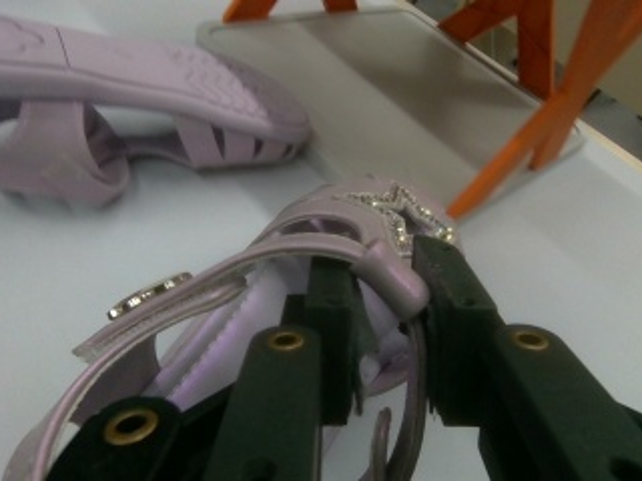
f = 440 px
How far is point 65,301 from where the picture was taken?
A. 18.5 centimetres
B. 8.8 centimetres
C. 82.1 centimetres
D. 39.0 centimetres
A. 18.5 centimetres

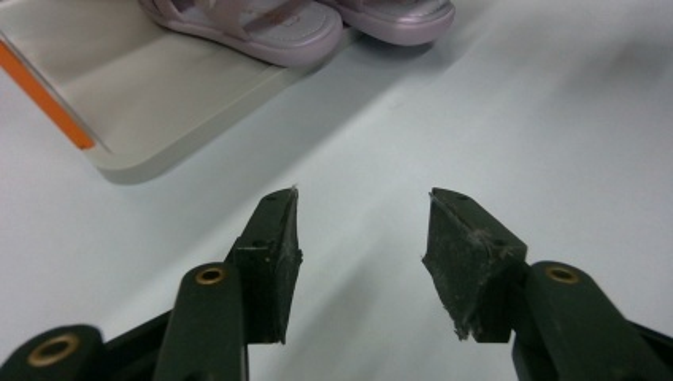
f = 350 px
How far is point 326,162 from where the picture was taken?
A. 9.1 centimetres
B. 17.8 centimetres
B. 17.8 centimetres

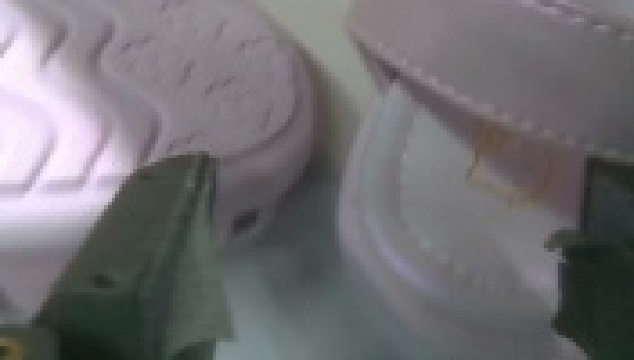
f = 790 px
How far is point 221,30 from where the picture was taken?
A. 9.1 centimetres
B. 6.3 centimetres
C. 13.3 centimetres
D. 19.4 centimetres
C. 13.3 centimetres

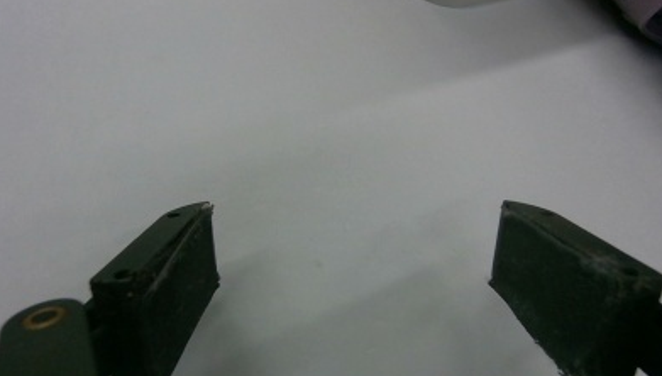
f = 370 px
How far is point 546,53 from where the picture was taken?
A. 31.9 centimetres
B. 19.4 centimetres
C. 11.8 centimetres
B. 19.4 centimetres

